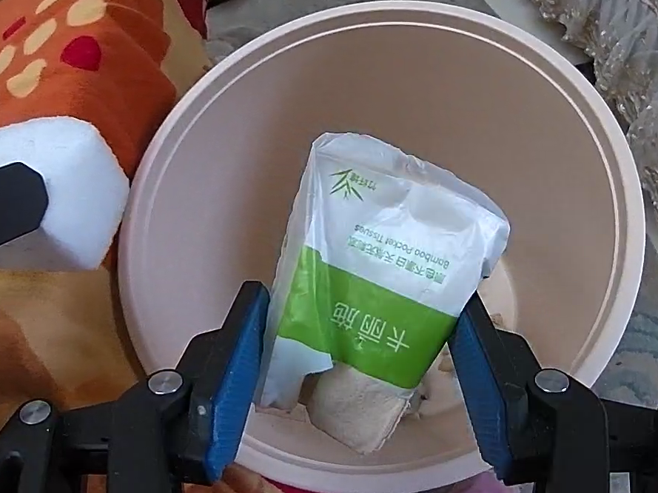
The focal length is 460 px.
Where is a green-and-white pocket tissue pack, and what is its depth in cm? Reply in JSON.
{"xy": [390, 243], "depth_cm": 10.6}
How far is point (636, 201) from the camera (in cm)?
17.6
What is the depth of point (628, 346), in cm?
47.4
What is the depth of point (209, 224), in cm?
29.5
